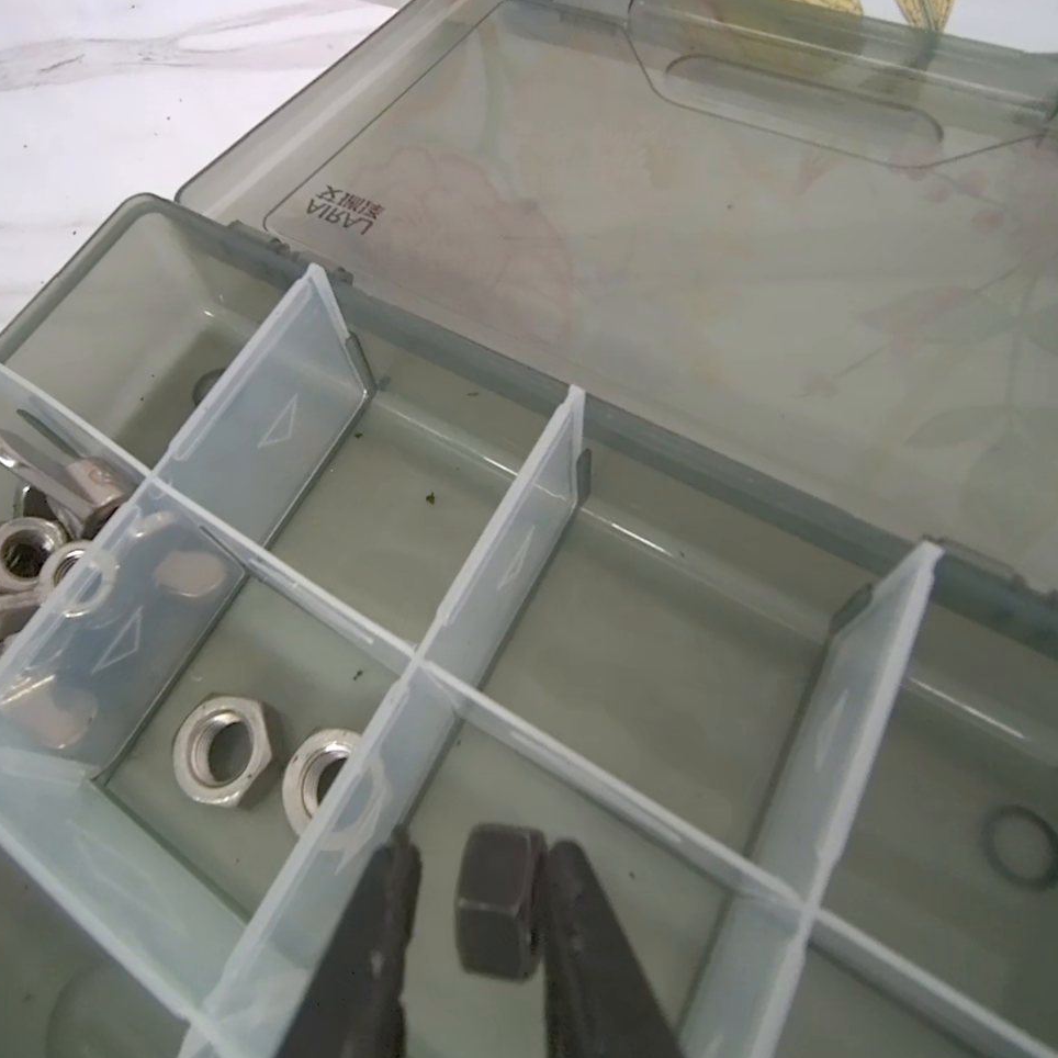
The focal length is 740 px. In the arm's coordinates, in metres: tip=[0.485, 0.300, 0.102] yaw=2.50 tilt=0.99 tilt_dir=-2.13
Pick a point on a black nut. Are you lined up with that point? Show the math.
Black nut: at (499, 862)
Spot straight below the gripper: (462, 882)
Offset right in the picture ≈ 0.005 m
Offset up in the picture ≈ 0.001 m
Picture right, in the arm's axes = (cos(yaw), sin(yaw)) = (cos(2.50), sin(2.50)) = (-0.801, 0.598)
Picture up, in the arm's axes = (-sin(yaw), cos(yaw)) = (-0.598, -0.801)
Move = offset right · picture right + offset up · picture up = 0.005 · (-0.801, 0.598) + 0.001 · (-0.598, -0.801) = (-0.005, 0.002) m
Goal = tip + move = (0.485, 0.300) + (-0.005, 0.002) = (0.480, 0.302) m
Length of the move = √((-0.005)² + 0.002²) = 0.005 m
Lined up (within 0.02 m)? 0.005 < 0.02, so yes
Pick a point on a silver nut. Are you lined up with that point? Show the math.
Silver nut: at (222, 710)
Spot straight below the gripper: (462, 882)
Offset right in the picture ≈ -0.069 m
Offset up in the picture ≈ 0.037 m
Picture right, in the arm's axes = (cos(yaw), sin(yaw)) = (cos(2.50), sin(2.50)) = (-0.801, 0.598)
Picture up, in the arm's axes = (-sin(yaw), cos(yaw)) = (-0.598, -0.801)
Move = offset right · picture right + offset up · picture up = -0.069 · (-0.801, 0.598) + 0.037 · (-0.598, -0.801) = (0.033, -0.071) m
Goal = tip + move = (0.485, 0.300) + (0.033, -0.071) = (0.518, 0.229) m
Length of the move = √(0.033² + (-0.071)²) = 0.078 m
Lined up (within 0.02 m)? 0.078 ≥ 0.02, so no
